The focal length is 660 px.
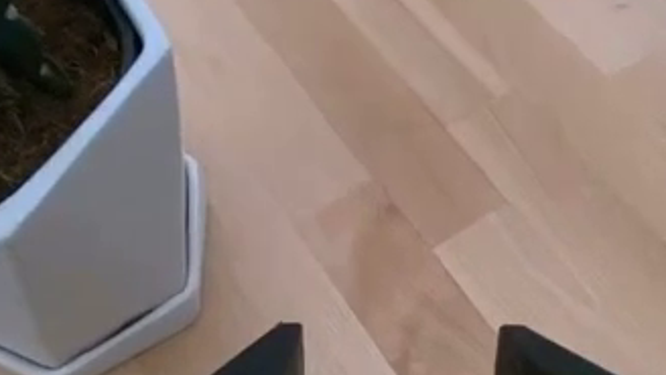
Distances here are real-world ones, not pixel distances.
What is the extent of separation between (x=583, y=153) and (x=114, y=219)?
23.5cm

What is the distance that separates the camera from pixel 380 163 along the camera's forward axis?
0.336 meters

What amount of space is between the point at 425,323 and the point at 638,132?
154mm

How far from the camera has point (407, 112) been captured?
0.351m

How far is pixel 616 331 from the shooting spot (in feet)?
0.934

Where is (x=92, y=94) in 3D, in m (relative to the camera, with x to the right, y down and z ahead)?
(-0.077, -0.029, 0.213)

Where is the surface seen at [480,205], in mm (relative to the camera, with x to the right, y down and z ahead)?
(72, 9, 320)

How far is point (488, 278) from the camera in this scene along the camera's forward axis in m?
0.300

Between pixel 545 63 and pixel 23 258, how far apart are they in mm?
288

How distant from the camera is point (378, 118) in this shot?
0.350 meters

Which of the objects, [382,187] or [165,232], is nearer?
[165,232]

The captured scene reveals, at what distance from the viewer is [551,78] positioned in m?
0.359

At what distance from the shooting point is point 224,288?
0.996 ft

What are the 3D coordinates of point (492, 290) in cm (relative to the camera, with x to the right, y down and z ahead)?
(7.3, 4.8, 29.7)

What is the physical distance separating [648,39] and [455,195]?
0.153 m

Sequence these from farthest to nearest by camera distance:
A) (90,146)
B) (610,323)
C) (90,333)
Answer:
1. (610,323)
2. (90,333)
3. (90,146)

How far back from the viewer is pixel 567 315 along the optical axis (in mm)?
290

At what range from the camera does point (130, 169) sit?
20.3cm

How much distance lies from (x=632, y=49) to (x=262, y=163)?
21.4cm

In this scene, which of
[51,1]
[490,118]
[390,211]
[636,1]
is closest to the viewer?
[51,1]

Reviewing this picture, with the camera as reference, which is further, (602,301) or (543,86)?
(543,86)

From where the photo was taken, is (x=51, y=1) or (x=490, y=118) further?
(x=490, y=118)

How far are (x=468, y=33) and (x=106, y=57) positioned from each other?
8.74 inches
